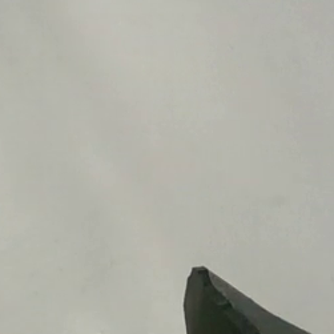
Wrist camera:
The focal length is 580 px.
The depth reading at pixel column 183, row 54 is 48.1 cm.
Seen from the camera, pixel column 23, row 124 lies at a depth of 45.3 cm.
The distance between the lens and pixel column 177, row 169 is 44.3 cm.
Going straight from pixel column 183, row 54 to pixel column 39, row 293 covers 22.4 cm.
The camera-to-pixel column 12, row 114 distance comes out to 45.5 cm.
